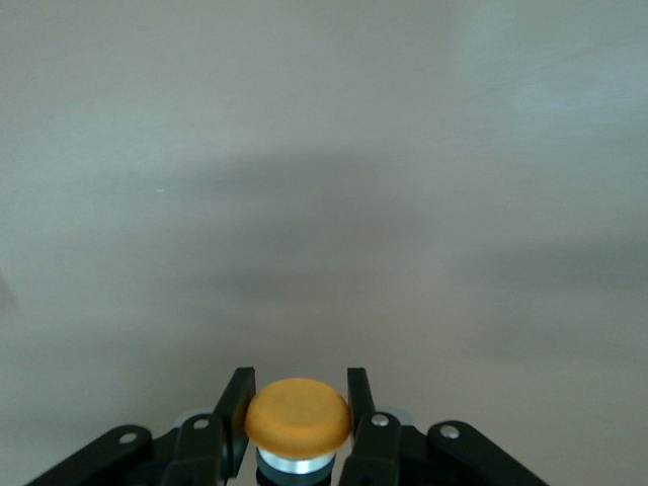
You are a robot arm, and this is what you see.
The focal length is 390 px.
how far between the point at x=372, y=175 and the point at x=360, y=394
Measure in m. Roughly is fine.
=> Roughly 0.20 m.
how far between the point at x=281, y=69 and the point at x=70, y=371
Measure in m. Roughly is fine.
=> Roughly 0.38 m.
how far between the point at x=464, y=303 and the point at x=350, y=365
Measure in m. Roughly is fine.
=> Roughly 0.11 m.
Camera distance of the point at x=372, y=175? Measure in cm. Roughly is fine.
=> Roughly 30 cm.
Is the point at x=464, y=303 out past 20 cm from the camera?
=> Yes.
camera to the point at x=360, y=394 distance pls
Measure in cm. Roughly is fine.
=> Roughly 13 cm.
